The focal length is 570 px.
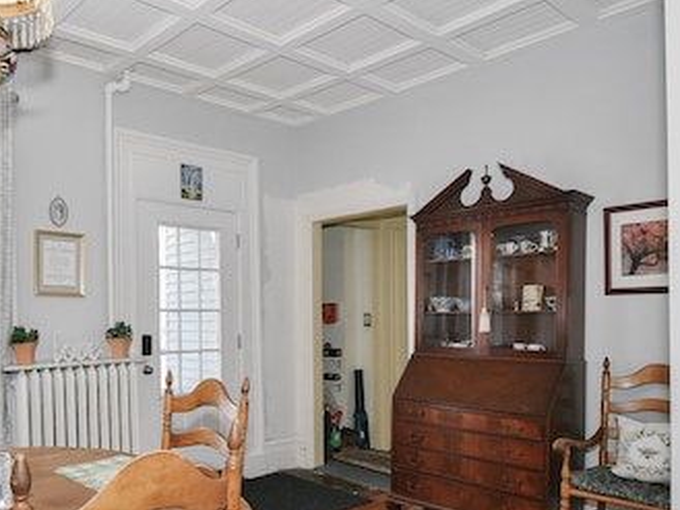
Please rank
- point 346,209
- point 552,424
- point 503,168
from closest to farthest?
1. point 552,424
2. point 503,168
3. point 346,209

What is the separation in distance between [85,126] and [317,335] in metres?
2.43

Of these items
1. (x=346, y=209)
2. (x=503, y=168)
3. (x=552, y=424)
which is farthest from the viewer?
(x=346, y=209)

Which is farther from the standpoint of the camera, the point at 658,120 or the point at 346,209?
the point at 346,209

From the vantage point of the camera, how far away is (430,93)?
425 cm

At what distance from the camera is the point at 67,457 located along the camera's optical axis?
6.20 ft

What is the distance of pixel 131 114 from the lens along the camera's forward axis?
3.79 meters

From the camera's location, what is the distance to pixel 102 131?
3.60 m

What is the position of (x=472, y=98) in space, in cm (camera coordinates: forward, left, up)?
(407, -78, 97)

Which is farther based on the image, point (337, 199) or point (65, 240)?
point (337, 199)

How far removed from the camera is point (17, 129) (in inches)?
124

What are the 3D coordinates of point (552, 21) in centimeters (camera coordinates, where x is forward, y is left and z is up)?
(361, -109, 123)

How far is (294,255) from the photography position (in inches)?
191

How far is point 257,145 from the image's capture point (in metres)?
4.64

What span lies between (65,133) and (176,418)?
2017mm

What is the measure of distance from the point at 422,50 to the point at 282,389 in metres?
2.63

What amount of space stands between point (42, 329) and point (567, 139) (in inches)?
128

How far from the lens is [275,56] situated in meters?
3.65

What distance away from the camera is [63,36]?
314 centimetres

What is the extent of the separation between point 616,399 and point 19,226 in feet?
11.4

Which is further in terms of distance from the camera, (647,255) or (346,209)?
(346,209)

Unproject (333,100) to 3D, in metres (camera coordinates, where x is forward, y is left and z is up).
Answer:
(4.46, 0.09, 1.11)

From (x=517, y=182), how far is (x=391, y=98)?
4.09ft
